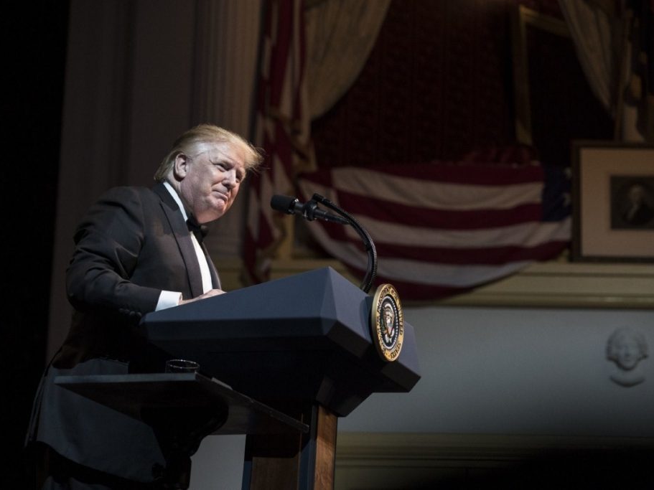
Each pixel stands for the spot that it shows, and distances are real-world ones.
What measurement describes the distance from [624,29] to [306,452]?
23.9ft

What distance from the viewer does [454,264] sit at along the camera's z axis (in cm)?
1033

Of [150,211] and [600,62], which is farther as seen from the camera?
[600,62]

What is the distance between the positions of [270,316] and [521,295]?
647 centimetres

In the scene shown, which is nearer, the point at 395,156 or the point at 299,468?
the point at 299,468

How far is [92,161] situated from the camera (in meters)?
11.4

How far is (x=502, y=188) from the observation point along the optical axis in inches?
413

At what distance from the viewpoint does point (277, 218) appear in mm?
10478

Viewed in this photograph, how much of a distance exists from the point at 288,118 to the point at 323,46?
3.05 feet

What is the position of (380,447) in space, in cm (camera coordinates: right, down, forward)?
(26, 98, 978)

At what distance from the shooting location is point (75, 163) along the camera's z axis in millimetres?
11421

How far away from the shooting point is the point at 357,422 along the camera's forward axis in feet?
32.7

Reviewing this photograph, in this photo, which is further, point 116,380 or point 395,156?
point 395,156

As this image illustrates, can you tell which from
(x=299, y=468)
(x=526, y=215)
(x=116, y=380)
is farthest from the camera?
(x=526, y=215)

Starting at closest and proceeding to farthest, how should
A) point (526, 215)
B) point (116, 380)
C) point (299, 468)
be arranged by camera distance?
point (116, 380) → point (299, 468) → point (526, 215)

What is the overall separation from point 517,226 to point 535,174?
35cm

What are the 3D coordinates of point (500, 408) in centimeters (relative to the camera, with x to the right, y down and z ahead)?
(84, 80, 986)

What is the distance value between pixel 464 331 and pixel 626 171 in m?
1.21

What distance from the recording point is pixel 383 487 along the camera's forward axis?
31.8 ft

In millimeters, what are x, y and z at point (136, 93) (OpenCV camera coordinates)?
(-1069, -851, 11388)

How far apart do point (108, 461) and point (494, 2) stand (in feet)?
26.6

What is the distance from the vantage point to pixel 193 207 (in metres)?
5.02

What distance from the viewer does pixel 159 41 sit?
11.5m
